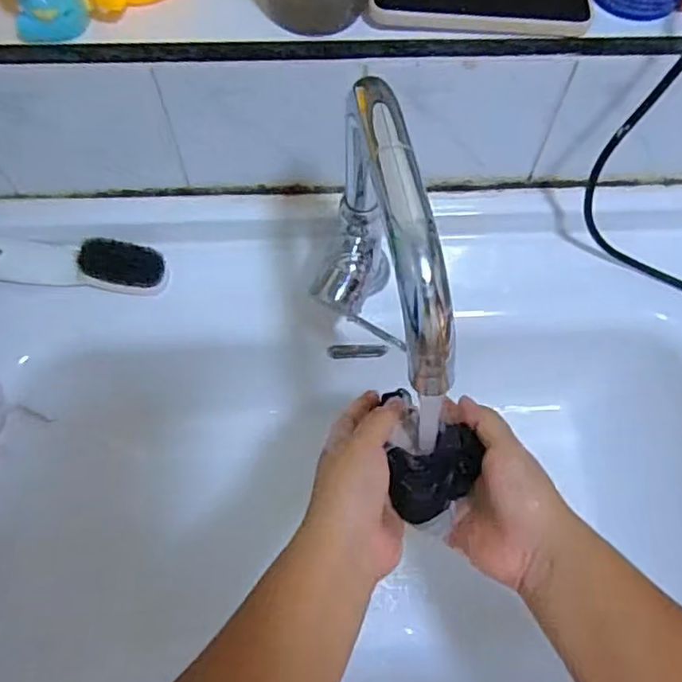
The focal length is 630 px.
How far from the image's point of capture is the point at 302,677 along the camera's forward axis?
1.036 feet

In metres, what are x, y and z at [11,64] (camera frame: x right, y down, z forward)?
(-0.233, -0.196, 0.447)

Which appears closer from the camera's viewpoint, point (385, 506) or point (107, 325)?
point (385, 506)

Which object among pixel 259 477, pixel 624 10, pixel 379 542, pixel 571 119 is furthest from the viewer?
pixel 259 477

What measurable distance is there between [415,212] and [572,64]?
0.247 metres

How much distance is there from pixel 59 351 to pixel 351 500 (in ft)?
1.021

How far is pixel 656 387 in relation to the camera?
56.2 cm

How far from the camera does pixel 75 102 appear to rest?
481 mm

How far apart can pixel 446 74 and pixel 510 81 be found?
0.050 m

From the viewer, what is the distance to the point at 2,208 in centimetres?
54.6

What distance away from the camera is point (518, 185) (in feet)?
1.841

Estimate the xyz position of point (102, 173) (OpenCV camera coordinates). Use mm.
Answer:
(-203, -143, 539)

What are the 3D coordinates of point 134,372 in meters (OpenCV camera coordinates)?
(-0.183, 0.028, 0.567)

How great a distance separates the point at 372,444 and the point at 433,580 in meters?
0.269

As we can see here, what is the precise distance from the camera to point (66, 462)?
545mm

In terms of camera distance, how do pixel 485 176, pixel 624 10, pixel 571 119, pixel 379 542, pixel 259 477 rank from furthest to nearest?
pixel 259 477 > pixel 485 176 > pixel 571 119 > pixel 624 10 > pixel 379 542

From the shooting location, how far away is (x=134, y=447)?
0.578 meters

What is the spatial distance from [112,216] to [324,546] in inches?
13.79

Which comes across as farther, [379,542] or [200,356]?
[200,356]

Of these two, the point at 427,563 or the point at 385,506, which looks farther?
the point at 427,563

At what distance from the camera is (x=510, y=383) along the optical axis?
0.652 m

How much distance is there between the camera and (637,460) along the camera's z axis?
57.0 cm

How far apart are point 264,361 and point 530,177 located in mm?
291
